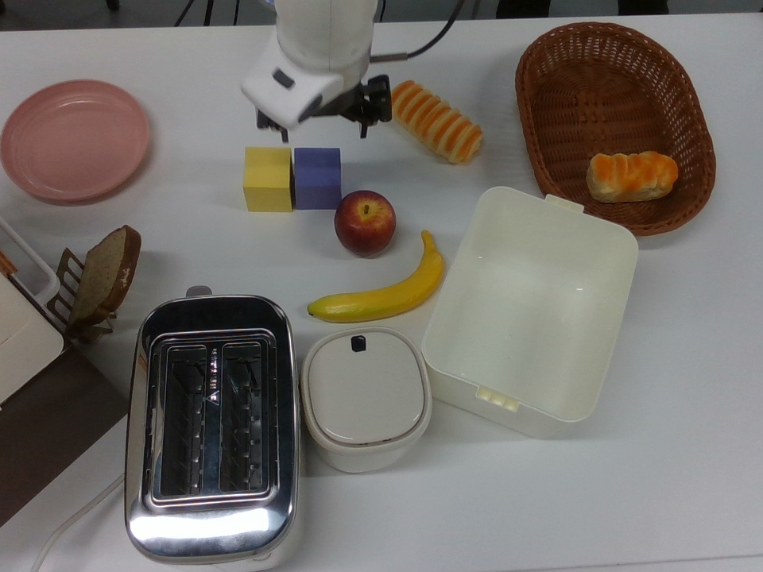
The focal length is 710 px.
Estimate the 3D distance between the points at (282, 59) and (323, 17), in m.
0.093
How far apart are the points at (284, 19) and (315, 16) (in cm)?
4.1
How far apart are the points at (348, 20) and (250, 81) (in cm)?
12.3
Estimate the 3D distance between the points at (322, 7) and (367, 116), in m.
0.257
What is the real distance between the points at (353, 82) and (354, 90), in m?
0.037
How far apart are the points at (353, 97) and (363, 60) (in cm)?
7.0
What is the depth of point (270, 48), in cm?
64.0
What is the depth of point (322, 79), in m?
0.634
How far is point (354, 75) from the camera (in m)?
0.656
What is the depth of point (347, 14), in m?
0.555
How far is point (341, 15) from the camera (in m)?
0.554
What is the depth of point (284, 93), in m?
0.638
